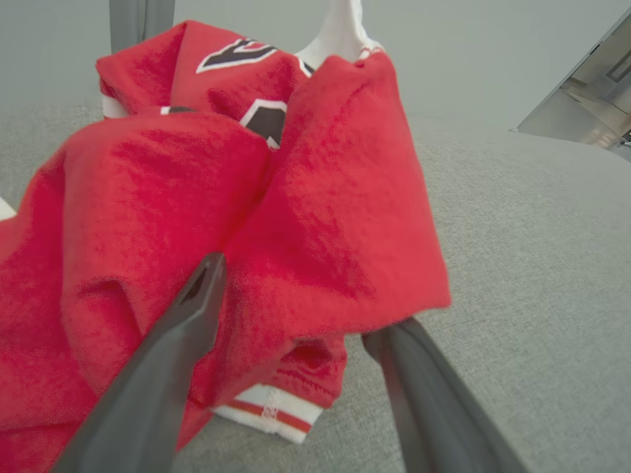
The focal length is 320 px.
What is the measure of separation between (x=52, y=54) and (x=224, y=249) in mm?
483

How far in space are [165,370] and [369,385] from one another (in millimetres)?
101

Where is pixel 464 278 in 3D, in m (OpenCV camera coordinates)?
(0.090, 0.026, 0.210)

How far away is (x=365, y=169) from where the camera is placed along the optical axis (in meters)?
0.10

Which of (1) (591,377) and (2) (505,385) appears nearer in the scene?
(2) (505,385)

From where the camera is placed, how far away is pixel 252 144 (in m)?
0.10

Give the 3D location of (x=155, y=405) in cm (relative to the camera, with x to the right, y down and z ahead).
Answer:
(-3.1, 3.3, 5.9)

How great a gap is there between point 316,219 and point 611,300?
29.2 centimetres

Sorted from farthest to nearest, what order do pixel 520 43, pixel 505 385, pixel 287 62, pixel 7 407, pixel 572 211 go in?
1. pixel 520 43
2. pixel 572 211
3. pixel 505 385
4. pixel 287 62
5. pixel 7 407

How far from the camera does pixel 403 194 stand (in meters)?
0.10

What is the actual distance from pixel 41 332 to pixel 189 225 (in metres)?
0.05

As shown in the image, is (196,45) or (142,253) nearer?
(142,253)

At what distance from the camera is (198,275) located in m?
0.09

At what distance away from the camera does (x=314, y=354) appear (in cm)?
12.3

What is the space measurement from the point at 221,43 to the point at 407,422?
154mm

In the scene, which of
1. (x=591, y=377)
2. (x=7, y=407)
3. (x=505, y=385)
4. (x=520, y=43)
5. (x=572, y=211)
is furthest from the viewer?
(x=520, y=43)

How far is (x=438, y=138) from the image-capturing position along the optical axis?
1.127 ft

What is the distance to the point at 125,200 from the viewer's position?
0.08m

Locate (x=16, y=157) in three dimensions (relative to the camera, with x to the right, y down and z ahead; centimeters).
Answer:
(-17.9, -4.8, 16.9)

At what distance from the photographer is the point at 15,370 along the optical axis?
81mm

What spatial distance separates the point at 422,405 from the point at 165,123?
9.7 cm

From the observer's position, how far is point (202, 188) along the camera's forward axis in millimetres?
95

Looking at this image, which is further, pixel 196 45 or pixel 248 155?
pixel 196 45
